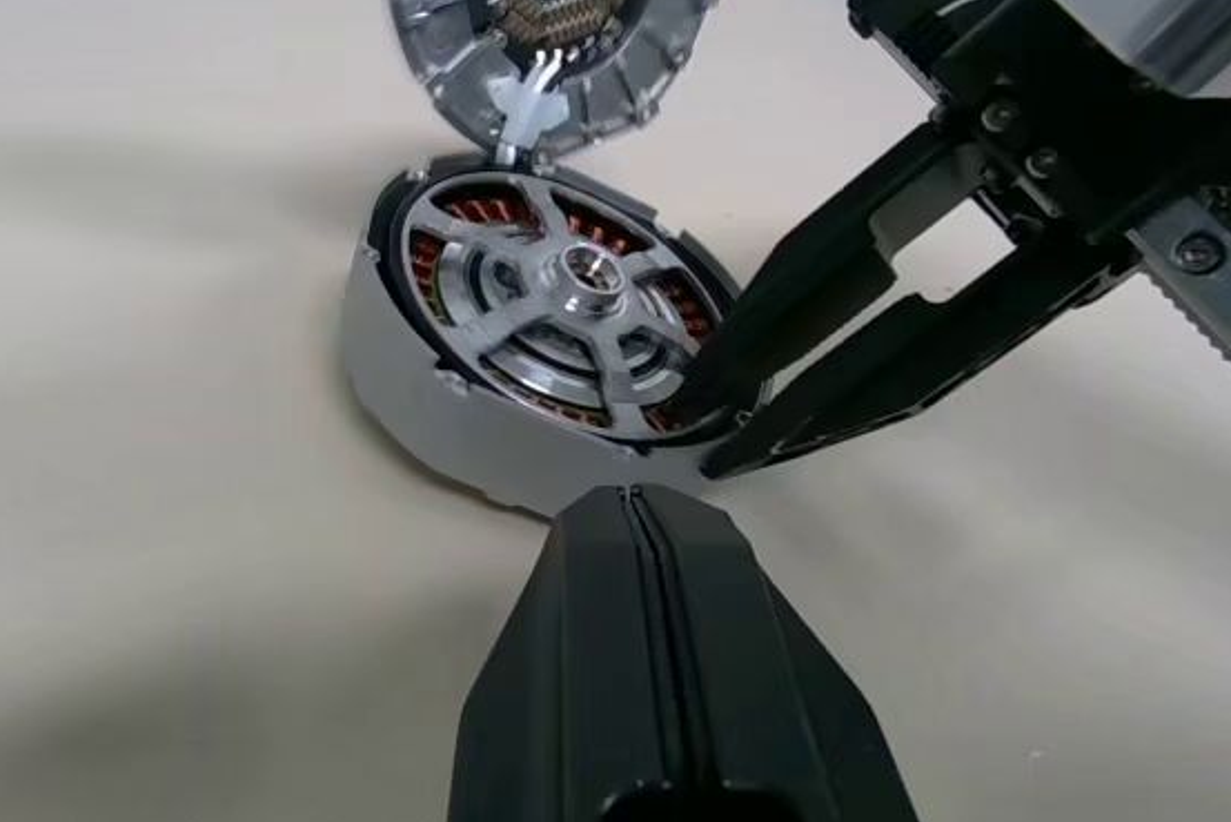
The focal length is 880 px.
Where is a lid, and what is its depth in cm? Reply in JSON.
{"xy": [546, 18], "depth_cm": 18.9}
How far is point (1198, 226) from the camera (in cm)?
12.7
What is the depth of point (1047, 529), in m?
0.219
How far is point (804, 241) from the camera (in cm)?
15.6
